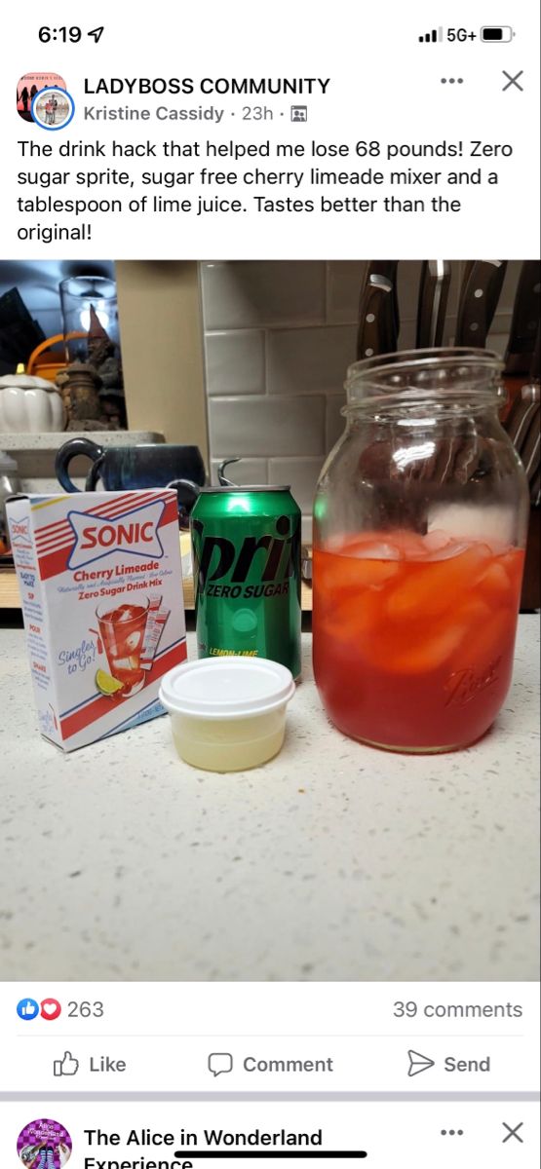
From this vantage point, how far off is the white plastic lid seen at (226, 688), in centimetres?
34 centimetres

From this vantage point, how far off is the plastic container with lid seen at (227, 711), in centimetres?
31 centimetres

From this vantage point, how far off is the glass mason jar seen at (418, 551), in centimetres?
32 centimetres

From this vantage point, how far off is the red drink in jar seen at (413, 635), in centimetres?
31 centimetres

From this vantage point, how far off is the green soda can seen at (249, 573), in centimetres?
38 centimetres

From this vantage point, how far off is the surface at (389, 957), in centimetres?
23 centimetres

